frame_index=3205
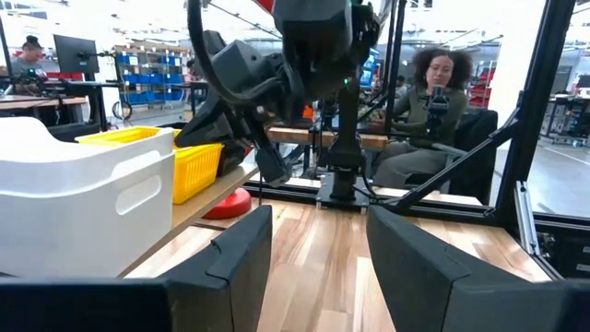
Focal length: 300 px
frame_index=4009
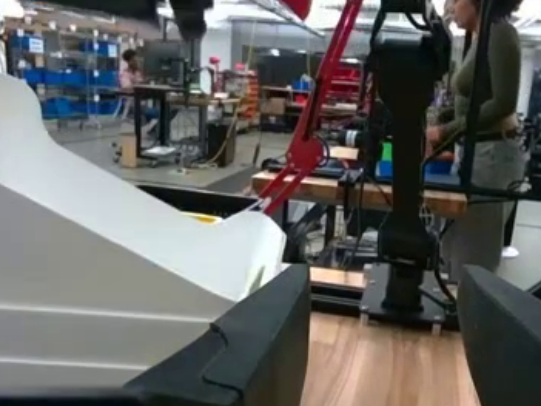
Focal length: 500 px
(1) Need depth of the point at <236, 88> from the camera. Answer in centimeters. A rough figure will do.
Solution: The point at <236, 88> is at a depth of 533 cm.
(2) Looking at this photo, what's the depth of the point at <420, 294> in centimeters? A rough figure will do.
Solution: From the lens, the point at <420, 294> is about 73 cm away.
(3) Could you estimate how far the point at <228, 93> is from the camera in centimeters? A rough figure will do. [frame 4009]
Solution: Along the camera's viewing axis, the point at <228, 93> is 530 cm out.
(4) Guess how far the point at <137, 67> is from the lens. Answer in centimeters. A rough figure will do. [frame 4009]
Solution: The point at <137, 67> has a depth from the camera of 524 cm.
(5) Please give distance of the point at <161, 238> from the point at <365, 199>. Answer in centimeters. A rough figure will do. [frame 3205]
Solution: The real-world distance between the point at <161, 238> and the point at <365, 199> is approximately 53 cm.
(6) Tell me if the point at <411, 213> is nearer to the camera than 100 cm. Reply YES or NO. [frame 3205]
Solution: YES.
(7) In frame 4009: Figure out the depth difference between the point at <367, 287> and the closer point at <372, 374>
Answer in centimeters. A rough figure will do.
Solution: Seen from the camera, the point at <367, 287> lies further off than the point at <372, 374> by about 19 cm.
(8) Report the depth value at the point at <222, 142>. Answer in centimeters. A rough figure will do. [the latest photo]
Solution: The z-distance from the camera to the point at <222, 142> is 543 cm.
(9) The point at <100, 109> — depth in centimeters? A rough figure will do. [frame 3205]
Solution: The point at <100, 109> lies at roughly 368 cm from the camera.
